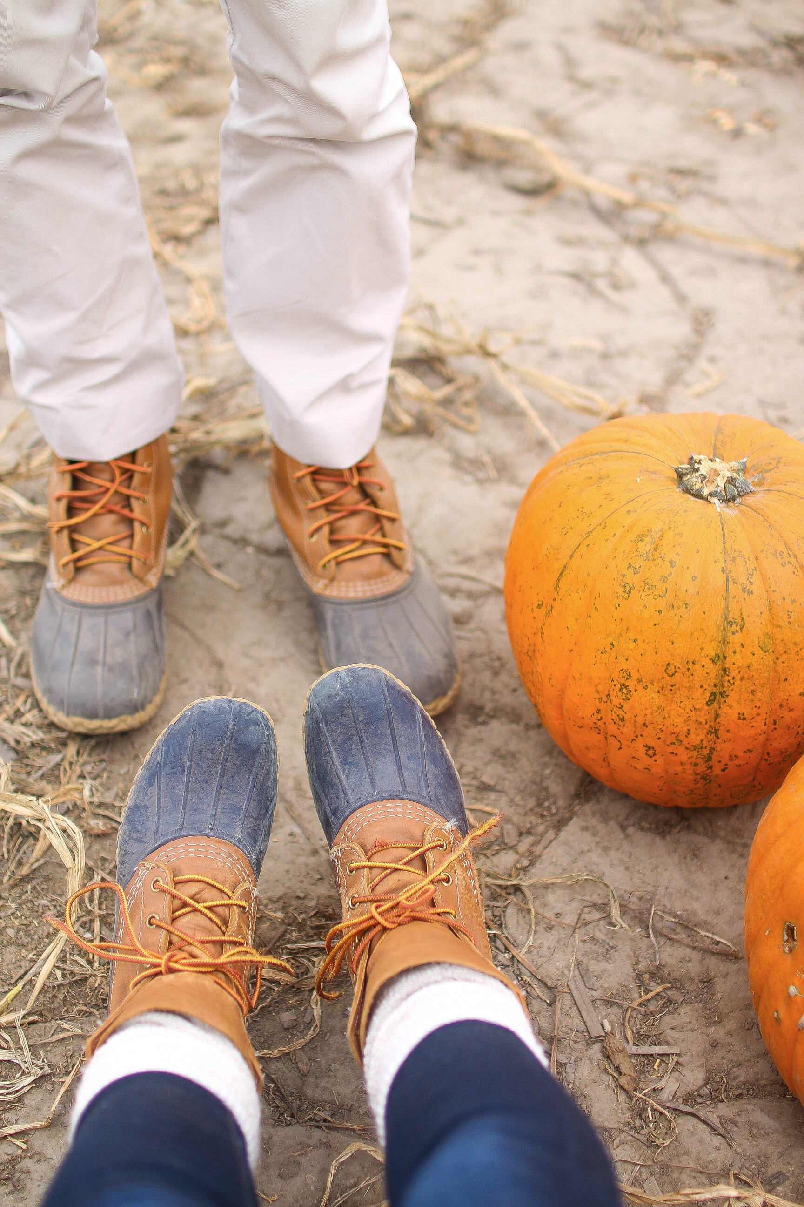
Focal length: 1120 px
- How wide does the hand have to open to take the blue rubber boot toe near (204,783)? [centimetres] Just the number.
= 10.5
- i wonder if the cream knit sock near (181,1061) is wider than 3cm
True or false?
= true
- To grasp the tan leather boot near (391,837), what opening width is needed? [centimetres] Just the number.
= 10.7
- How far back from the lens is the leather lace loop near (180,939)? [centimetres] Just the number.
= 67.6
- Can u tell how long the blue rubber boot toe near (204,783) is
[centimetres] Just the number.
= 15.4
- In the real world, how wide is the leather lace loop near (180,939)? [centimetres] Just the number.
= 6.2
